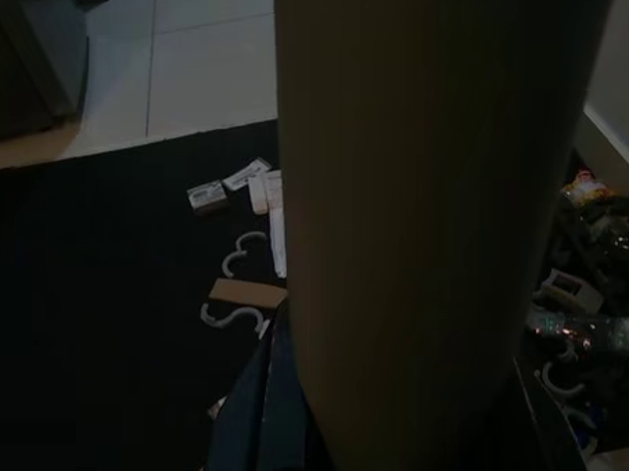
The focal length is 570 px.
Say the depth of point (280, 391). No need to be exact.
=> 7 centimetres
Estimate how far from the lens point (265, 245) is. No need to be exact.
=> 95 centimetres
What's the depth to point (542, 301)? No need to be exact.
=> 81 centimetres
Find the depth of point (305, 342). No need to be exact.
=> 6 centimetres
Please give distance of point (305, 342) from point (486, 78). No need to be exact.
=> 3 centimetres
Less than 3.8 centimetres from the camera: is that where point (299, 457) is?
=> no
